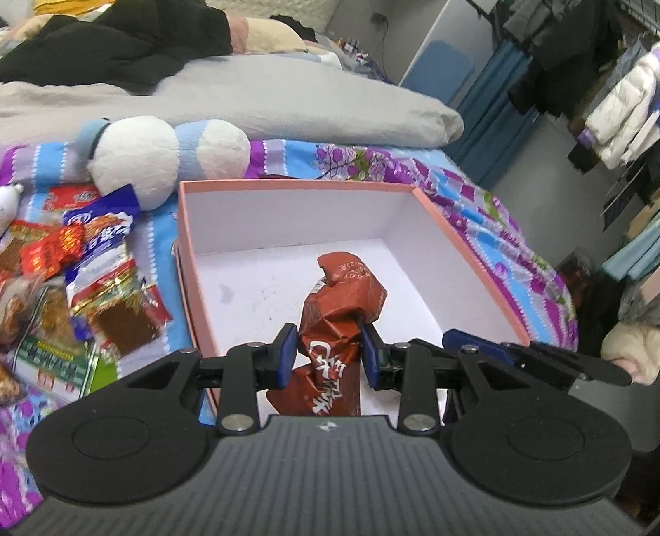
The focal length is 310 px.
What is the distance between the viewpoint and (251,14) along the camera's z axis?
1266mm

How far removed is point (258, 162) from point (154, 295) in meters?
0.30

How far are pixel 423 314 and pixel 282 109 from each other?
0.46 metres

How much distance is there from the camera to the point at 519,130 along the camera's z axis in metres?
1.80

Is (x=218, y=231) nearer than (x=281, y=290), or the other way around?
(x=218, y=231)

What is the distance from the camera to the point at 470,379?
79 mm

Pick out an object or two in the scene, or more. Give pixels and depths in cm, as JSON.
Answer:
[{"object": "grey duvet", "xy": [248, 103], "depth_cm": 53.0}, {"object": "crumpled red-brown snack packet", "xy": [340, 326], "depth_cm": 13.7}, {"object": "pink box", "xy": [289, 188], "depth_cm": 34.4}]

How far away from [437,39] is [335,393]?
2064 mm

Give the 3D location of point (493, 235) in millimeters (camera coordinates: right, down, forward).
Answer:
(382, -58, 651)

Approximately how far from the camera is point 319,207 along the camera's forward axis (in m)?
0.39

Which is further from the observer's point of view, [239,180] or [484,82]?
[484,82]

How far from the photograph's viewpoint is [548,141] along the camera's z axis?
170.8cm

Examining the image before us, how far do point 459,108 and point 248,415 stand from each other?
103.77 inches

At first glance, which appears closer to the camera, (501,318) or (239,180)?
(239,180)

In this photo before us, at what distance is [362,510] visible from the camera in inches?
1.46

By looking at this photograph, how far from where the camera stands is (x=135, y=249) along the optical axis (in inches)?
13.01

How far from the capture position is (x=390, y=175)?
60.7 centimetres

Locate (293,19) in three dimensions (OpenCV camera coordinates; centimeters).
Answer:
(-18.5, -119.8, 119.3)
